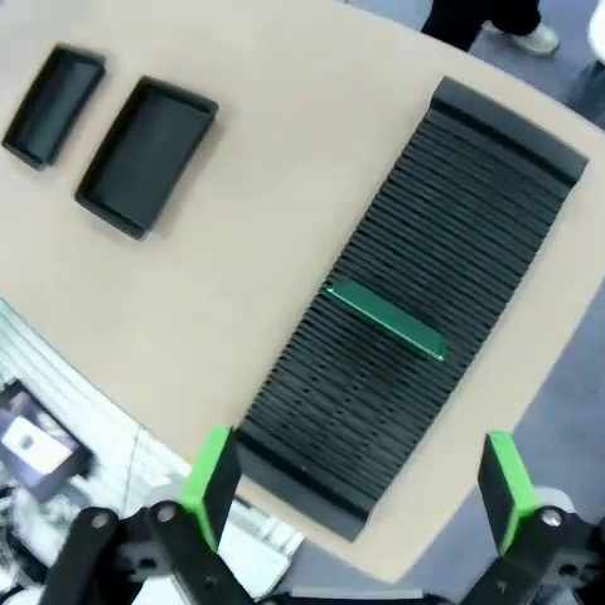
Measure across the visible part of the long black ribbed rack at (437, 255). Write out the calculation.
Physical size ≈ 17.5 cm
Opposite edges: (332, 268), (476, 353)
Apparent size = √((476 - 332)² + (353 - 268)²) = 167 px
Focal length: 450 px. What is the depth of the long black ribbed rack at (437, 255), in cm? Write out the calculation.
Distance = focal length · physical size / apparent size = 450 · 17.5 / 167 = 47.2 cm
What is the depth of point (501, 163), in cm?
44.7
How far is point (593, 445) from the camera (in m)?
1.337
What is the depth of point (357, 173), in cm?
49.0
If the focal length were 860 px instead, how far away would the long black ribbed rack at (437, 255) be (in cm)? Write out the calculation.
Distance = focal length · physical size / apparent size = 860 · 17.5 / 167 = 90.1 cm
